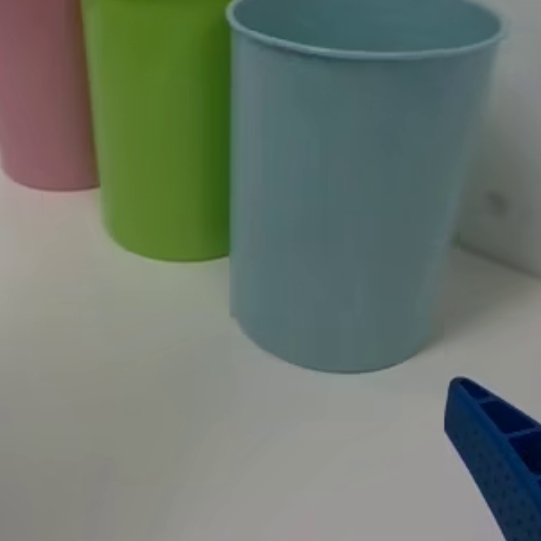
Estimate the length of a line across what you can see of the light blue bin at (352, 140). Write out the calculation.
Actual size ≈ 14.0 cm
Edge pixels: (231, 177), (463, 177)
Size in the image = 463 − 231 = 232 px
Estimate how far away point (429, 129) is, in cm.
37.7
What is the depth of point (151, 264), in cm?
58.0
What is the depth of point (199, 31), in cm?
47.6
